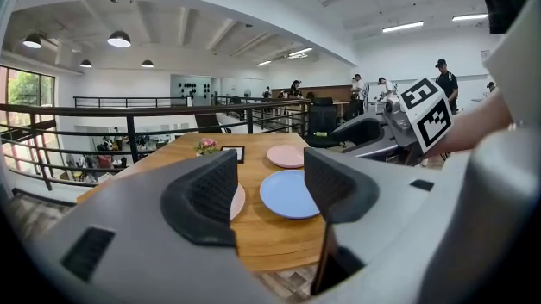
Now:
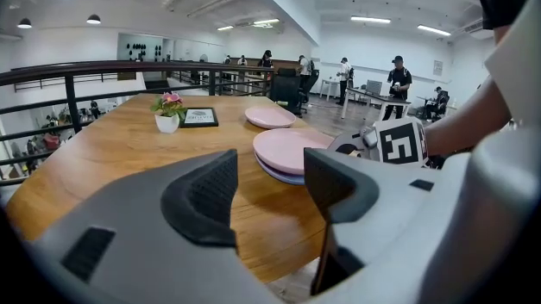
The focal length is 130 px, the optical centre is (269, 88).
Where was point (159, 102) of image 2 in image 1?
[199, 145]
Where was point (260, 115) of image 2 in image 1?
[279, 155]
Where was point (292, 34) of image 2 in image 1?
[327, 60]
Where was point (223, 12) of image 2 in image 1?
[261, 49]
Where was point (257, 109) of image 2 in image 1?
[279, 148]
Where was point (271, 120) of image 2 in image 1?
[291, 158]
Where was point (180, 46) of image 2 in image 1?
[226, 83]
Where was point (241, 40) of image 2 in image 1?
[280, 73]
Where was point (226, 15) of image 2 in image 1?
[263, 52]
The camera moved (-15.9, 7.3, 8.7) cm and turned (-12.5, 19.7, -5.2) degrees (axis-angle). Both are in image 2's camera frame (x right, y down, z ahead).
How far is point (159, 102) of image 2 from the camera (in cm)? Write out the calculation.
Same point in image 1: (199, 145)
Lens distortion: too large to triangulate
Estimated depth ~ 35.4 cm
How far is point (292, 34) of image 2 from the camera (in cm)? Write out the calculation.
Same point in image 1: (327, 60)
Lens distortion: small
With the camera's turn undone = (327, 60) rotated by (12.5, -19.7, 5.2) degrees = (284, 36)
Shift in x = 284 - 292 = -8 px, too small to triangulate
Estimated depth ~ 524.2 cm
